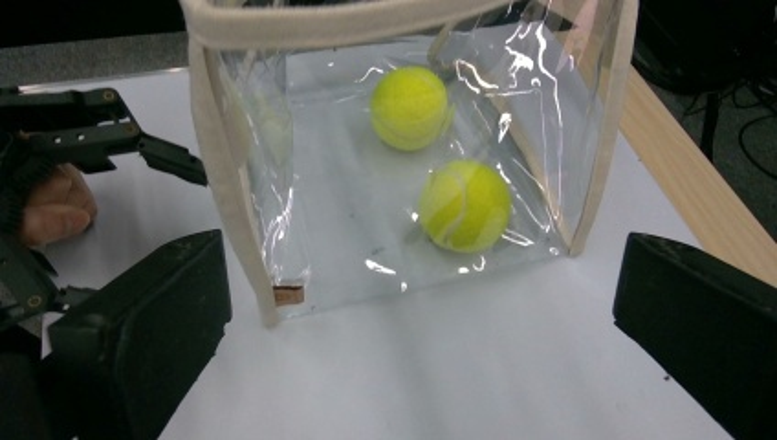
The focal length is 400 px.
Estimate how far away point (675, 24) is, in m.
1.270
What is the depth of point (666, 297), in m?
0.077
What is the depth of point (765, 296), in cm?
6.4
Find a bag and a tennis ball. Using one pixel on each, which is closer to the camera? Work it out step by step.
Bag: at (360, 105), depth ~ 37.2 cm
Tennis ball: at (464, 208), depth ~ 26.7 cm
Compare the depths: 26.7 < 37.2
Answer: tennis ball
